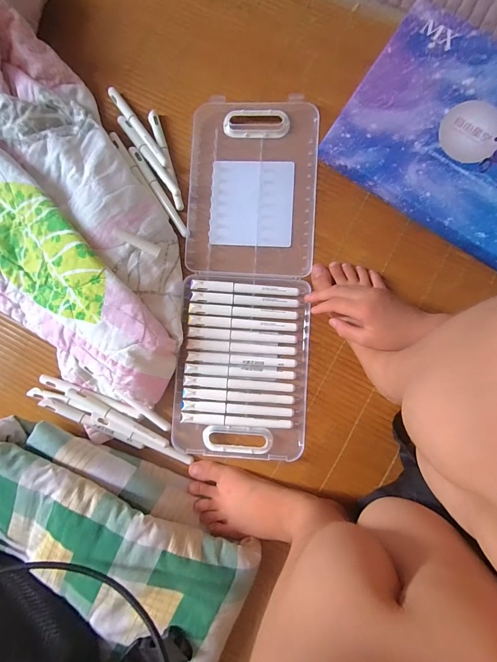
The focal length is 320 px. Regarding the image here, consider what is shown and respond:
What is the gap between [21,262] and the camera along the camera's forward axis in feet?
1.23

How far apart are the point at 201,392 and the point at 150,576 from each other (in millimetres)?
188

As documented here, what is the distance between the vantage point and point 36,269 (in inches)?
14.44

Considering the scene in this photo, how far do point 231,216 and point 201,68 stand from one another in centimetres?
20.8

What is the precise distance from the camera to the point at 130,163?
403mm

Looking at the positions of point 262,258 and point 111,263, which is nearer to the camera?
point 111,263

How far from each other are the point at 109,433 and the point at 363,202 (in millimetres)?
425

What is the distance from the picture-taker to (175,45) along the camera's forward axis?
1.386ft

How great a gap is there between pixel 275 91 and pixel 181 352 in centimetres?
35.5

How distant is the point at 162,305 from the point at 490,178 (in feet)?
1.29

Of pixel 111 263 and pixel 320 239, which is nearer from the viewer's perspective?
pixel 111 263

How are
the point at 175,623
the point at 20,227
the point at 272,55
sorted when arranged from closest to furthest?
the point at 175,623, the point at 20,227, the point at 272,55

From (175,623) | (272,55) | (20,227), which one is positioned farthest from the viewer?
(272,55)

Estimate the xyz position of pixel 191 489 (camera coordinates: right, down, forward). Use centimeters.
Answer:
(-6.8, 18.9, 37.7)

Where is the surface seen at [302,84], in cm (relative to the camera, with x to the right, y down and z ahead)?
(6.8, -31.3, 40.1)

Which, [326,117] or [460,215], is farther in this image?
[326,117]

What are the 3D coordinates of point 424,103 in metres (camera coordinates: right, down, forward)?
(0.197, -0.256, 0.355)

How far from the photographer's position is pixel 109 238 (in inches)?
14.16

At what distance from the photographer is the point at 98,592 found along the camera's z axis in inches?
12.78

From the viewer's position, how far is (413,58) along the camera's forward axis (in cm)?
35.6

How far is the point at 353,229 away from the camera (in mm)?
393

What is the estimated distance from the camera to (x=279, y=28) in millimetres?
407

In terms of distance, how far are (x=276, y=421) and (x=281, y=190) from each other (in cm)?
28.7
